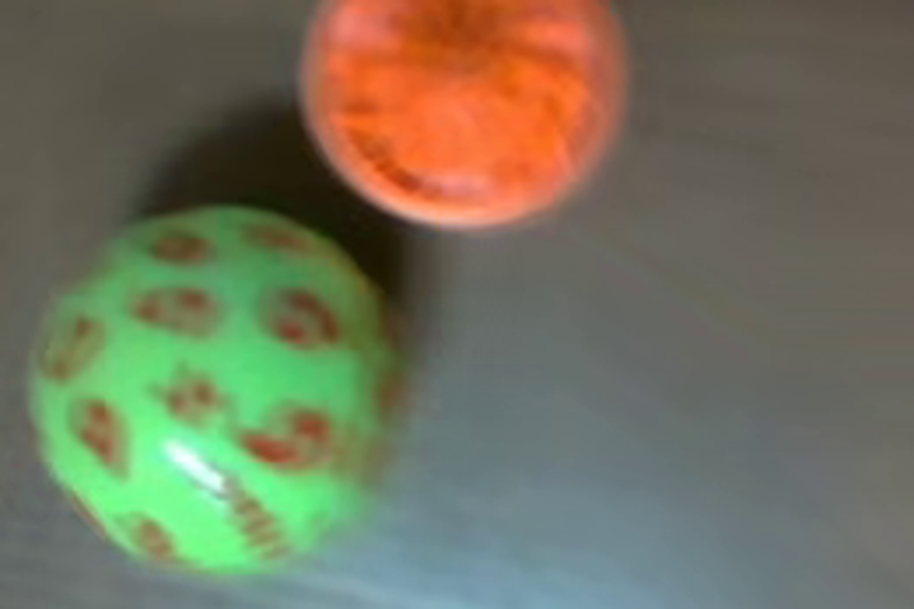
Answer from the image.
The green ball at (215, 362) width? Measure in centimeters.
6.1 cm
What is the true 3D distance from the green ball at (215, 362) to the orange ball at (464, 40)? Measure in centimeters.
7.2 cm
